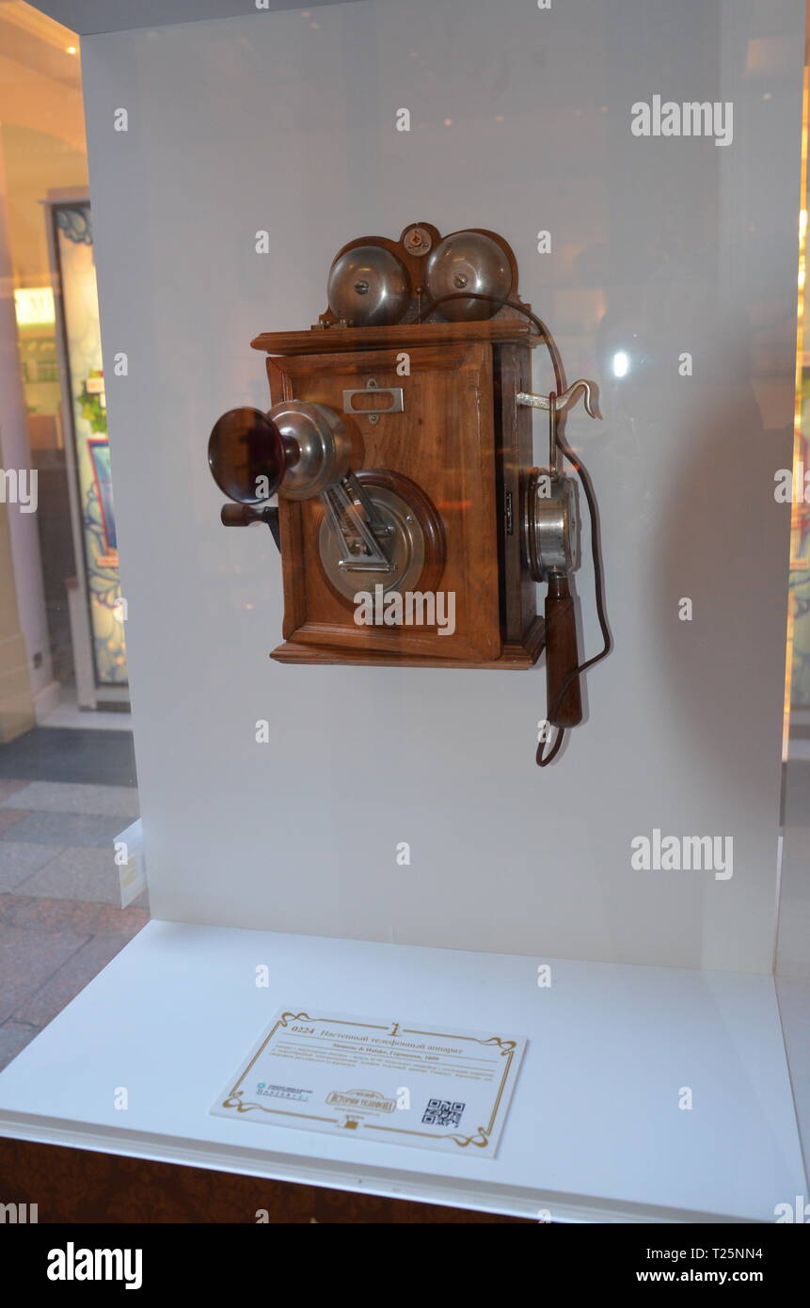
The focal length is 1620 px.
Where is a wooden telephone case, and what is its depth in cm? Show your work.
Pixel: (444, 467)
Edge pixels: (405, 231), (432, 663)
Span in pixels = √((432 − 405)² + (663 − 231)²) = 433 px
Physical span ≈ 31.2 cm
Depth = focal length × physical span / span in pixels = 1620 × 31.2 / 433 = 116.7 cm
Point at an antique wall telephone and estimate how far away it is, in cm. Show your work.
Pixel: (417, 470)
Edge pixels: (369, 238), (542, 764)
Span in pixels = √((542 − 369)² + (764 − 238)²) = 554 px
Physical span ≈ 40.2 cm
Depth = focal length × physical span / span in pixels = 1620 × 40.2 / 554 = 117.6 cm
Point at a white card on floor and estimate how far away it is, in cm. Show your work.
Pixel: (378, 1080)
Edge pixels: (237, 1073), (512, 1089)
Span in pixels = √((512 − 237)² + (1089 − 1073)²) = 275 px
Physical span ≈ 20.5 cm
Depth = focal length × physical span / span in pixels = 1620 × 20.5 / 275 = 120.8 cm
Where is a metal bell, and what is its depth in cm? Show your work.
Pixel: (468, 275)
Edge pixels: (466, 321), (471, 231)
Span in pixels = √((471 − 466)² + (321 − 231)²) = 90 px
Physical span ≈ 6.6 cm
Depth = focal length × physical span / span in pixels = 1620 × 6.6 / 90 = 118.8 cm
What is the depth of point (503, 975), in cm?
135.1
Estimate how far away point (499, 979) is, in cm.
134.5
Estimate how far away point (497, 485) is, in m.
1.169
